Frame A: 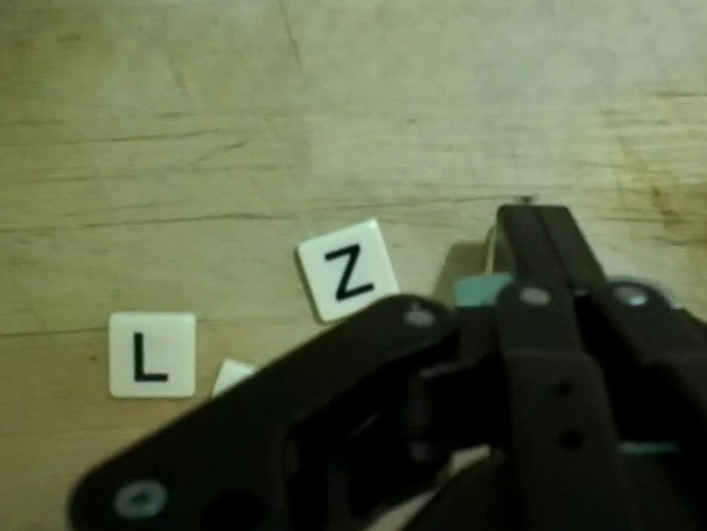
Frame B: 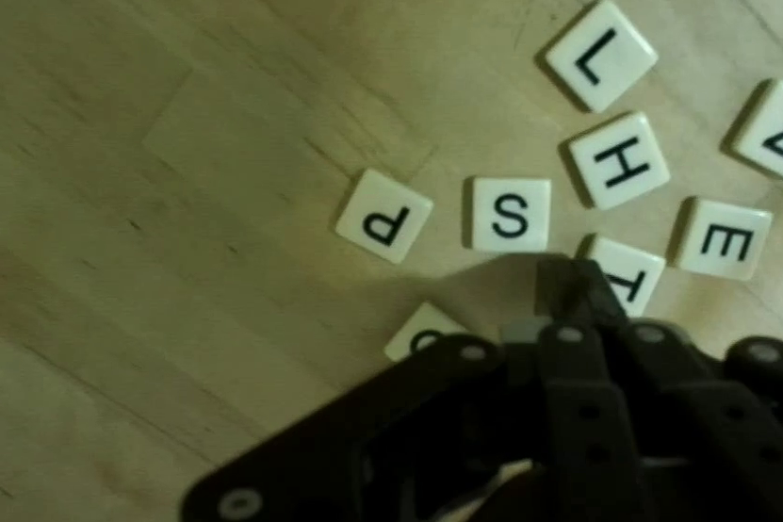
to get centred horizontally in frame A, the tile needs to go right.
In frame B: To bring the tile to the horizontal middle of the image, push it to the left.
